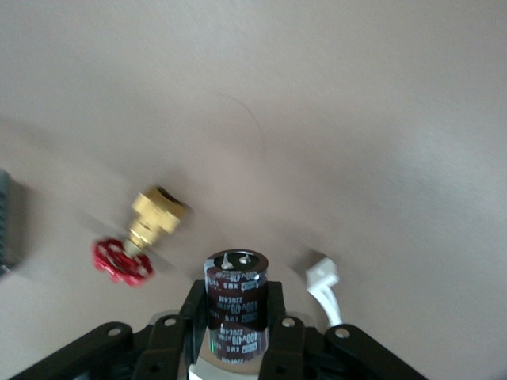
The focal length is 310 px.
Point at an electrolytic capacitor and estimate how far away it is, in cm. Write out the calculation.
Pixel: (237, 305)
Edge pixels: (236, 249), (236, 363)
Apparent size = 363 - 249 = 114 px
Real size: about 5.2 cm
Distance from the camera = focal length * real size / apparent size = 310 * 5.2 / 114 = 14.1 cm
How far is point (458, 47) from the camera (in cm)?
20.6
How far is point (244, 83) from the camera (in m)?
0.222
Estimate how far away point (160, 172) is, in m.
0.249
